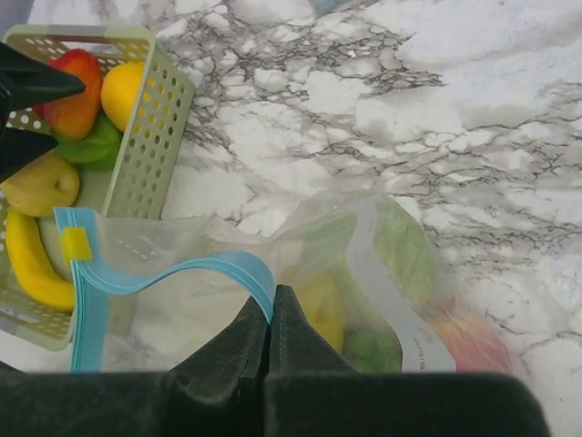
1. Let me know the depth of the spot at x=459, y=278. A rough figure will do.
roughly 35 cm
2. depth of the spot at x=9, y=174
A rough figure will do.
roughly 41 cm
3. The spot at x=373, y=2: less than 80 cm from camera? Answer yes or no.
yes
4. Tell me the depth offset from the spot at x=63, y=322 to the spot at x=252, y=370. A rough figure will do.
roughly -35 cm
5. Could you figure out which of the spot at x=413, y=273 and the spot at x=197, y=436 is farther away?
the spot at x=413, y=273
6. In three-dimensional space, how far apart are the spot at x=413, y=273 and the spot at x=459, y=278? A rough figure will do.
roughly 4 cm
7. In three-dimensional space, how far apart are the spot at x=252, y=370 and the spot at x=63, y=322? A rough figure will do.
roughly 41 cm
